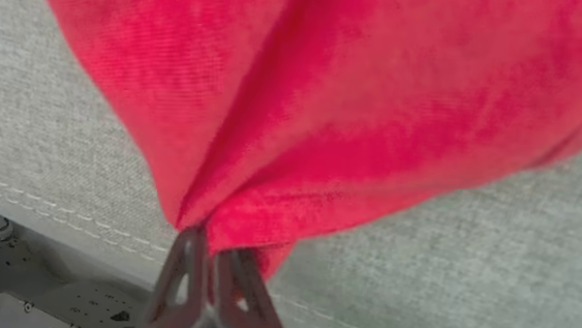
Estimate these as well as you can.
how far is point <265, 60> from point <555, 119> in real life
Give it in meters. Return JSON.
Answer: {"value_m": 0.048}
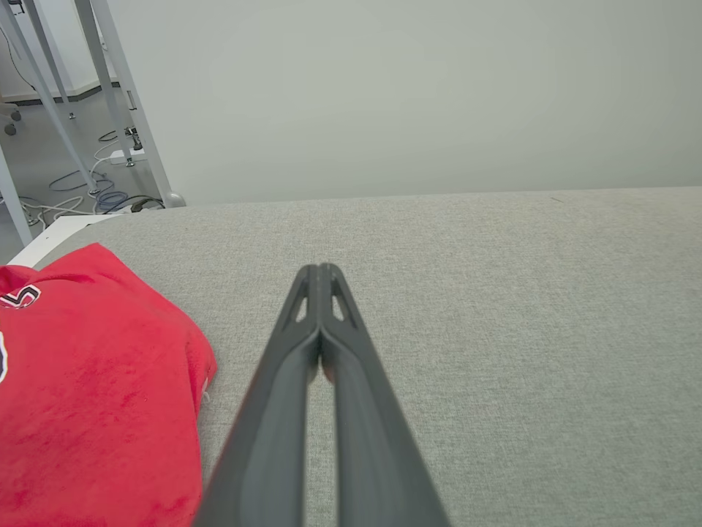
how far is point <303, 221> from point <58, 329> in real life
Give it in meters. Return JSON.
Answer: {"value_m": 0.260}
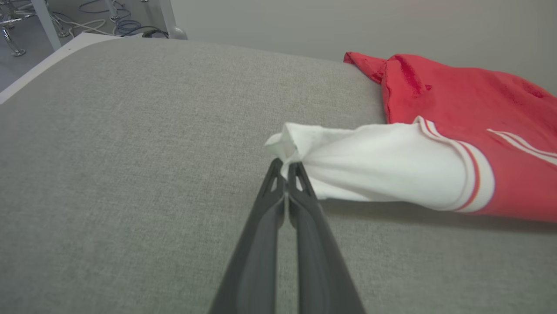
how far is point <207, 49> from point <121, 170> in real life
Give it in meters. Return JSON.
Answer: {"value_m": 0.196}
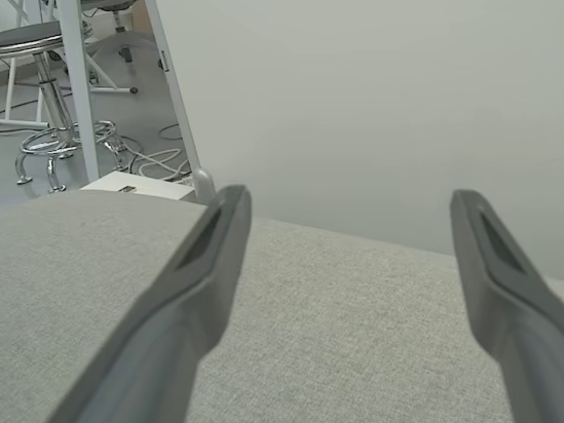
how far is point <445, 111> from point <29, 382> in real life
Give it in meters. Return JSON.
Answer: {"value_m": 0.451}
